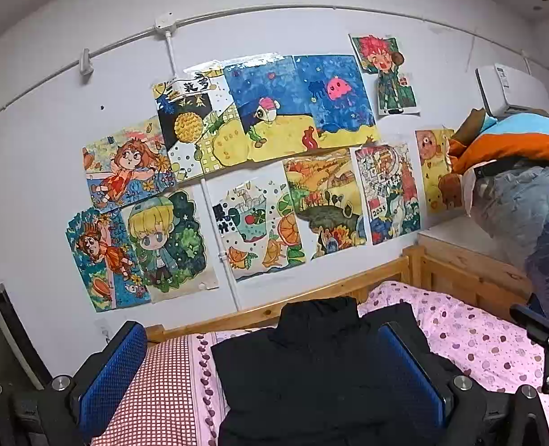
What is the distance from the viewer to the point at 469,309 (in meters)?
0.598

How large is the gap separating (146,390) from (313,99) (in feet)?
3.297

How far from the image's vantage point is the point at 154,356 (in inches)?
22.56

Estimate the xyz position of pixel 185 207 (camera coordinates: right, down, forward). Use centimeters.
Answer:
(-29.5, -5.3, 88.7)

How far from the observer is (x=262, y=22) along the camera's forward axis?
0.840 m

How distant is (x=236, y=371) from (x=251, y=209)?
541 mm

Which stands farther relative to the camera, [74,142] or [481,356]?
[74,142]

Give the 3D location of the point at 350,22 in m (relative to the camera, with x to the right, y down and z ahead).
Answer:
(0.322, -0.838, 0.897)

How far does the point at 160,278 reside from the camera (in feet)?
2.955

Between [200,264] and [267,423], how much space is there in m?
0.616

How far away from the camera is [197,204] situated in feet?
2.930

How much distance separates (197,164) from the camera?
86.3 centimetres

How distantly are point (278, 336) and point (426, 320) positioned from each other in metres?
0.399

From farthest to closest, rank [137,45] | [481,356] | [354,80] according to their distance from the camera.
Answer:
[354,80] > [137,45] > [481,356]

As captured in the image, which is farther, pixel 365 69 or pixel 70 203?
pixel 365 69

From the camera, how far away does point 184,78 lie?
82.0 centimetres

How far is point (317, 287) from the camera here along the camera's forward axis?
1.021m

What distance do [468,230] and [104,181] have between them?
1.379m

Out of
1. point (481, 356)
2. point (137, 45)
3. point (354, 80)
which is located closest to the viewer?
point (481, 356)

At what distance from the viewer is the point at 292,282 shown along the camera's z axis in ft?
3.273

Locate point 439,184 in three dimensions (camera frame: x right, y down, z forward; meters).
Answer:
(0.742, -0.184, 1.079)

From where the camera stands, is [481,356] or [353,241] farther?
[353,241]

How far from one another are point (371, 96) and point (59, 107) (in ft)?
3.908
